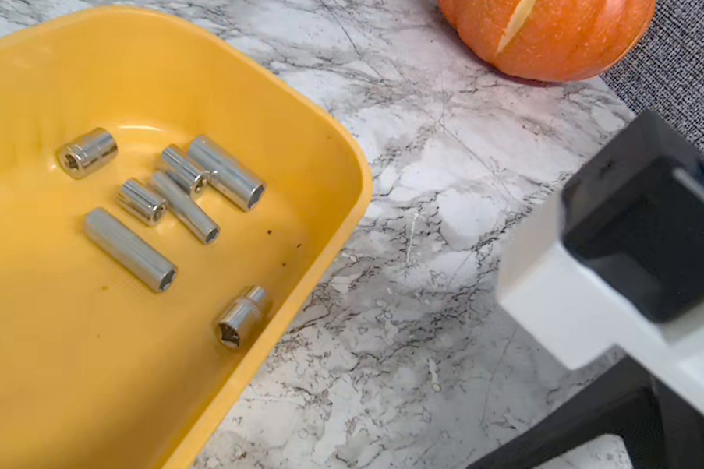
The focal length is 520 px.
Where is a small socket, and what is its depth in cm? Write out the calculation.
Position in the image: (92, 151)
Opposite edges: (61, 167), (114, 140)
Size in the image = √((114 - 61)² + (167 - 140)²) = 59 px
Real size ≈ 2.9 cm
Depth = focal length · real size / size in the image = 520 · 2.9 / 59 = 25.6 cm
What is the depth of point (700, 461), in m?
0.134
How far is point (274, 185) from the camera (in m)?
0.293
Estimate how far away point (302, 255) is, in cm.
28.6
